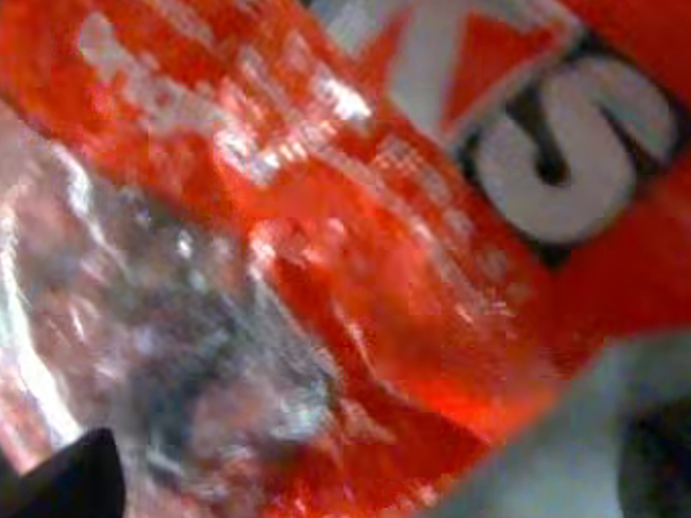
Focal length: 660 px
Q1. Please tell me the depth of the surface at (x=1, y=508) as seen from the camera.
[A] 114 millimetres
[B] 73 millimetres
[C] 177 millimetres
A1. [B]

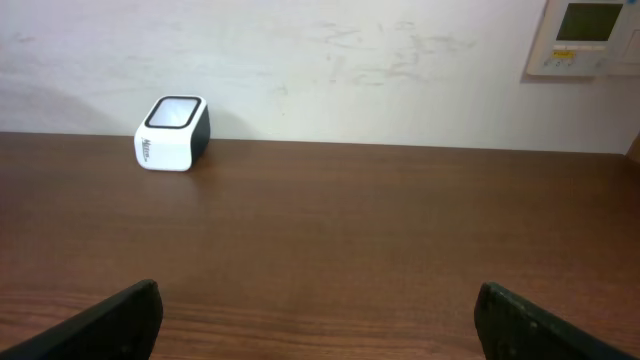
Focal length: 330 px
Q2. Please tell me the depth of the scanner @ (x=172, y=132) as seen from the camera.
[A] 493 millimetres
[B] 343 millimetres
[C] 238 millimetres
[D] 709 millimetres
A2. [A]

